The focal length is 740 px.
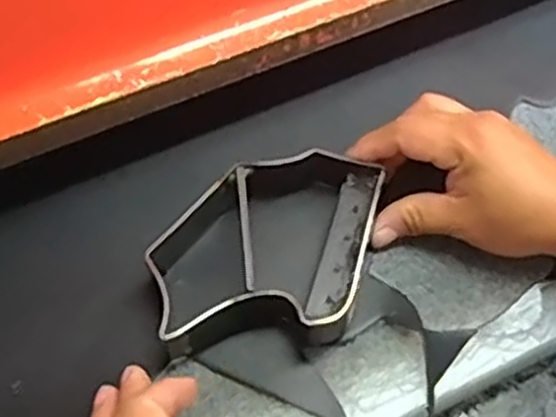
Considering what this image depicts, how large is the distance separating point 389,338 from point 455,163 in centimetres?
10.3

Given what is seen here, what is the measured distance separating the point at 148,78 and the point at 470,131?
18.4 cm

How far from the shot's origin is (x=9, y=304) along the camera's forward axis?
1.370 ft

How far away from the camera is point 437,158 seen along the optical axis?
1.334ft

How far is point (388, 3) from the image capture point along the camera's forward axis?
46.0cm

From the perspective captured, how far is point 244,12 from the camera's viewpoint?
442mm

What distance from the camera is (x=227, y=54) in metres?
0.432

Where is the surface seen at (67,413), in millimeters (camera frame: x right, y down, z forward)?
(-107, 104, 389)

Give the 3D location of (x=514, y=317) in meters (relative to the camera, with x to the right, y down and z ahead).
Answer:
(0.131, 0.060, 0.410)

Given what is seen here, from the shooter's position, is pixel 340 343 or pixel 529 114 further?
pixel 529 114

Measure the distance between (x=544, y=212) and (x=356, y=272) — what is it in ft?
0.344

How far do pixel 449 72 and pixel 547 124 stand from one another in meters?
0.075

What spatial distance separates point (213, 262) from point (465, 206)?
0.150m

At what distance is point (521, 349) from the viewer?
40.7cm

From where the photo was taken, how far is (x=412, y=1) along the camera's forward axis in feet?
1.531

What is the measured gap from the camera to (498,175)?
393 mm

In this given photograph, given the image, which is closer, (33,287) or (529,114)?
(33,287)

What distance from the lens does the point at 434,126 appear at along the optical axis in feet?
1.330

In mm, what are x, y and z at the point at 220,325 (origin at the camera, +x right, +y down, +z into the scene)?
(-31, 64, 412)

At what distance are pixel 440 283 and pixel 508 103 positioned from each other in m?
0.154
